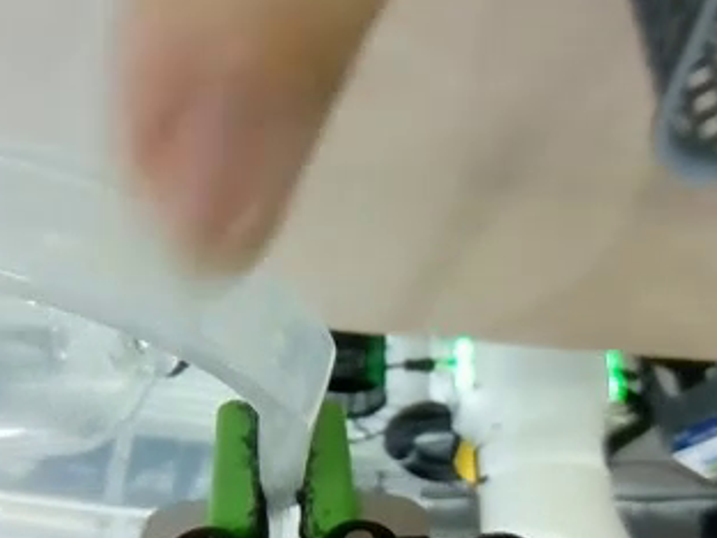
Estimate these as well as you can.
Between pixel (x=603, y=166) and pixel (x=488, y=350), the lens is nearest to pixel (x=603, y=166).
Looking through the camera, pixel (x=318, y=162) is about 16.8 in away.
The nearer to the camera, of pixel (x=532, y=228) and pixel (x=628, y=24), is pixel (x=628, y=24).
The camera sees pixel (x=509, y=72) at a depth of 14.8 in.
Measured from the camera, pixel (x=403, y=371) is 33.1 in away.
